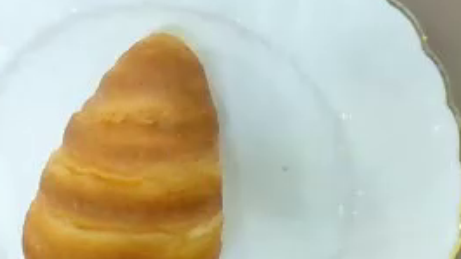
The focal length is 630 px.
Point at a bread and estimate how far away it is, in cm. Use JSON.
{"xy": [127, 212], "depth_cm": 19.2}
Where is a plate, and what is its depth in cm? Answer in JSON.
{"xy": [345, 181], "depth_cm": 21.1}
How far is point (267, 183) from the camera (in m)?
0.22
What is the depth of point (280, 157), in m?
0.21
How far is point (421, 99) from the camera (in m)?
0.19
